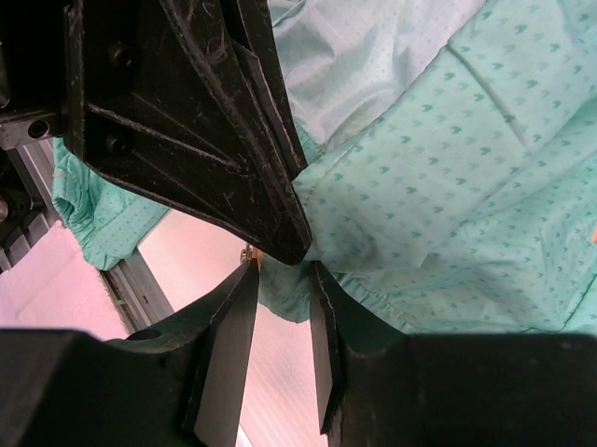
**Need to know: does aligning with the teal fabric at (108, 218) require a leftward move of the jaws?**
Yes.

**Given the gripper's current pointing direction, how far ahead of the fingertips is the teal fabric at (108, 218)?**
The forward distance from the fingertips along the gripper's axis to the teal fabric at (108, 218) is 3.9 inches.

